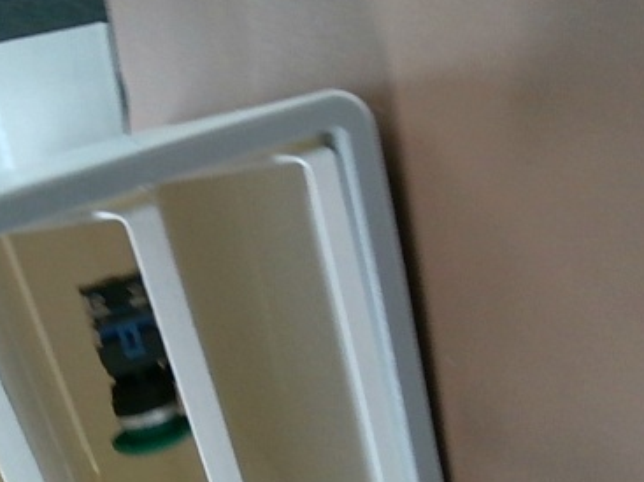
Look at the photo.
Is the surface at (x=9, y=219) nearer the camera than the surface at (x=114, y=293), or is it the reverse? surface at (x=9, y=219)
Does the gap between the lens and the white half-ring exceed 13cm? Not visible
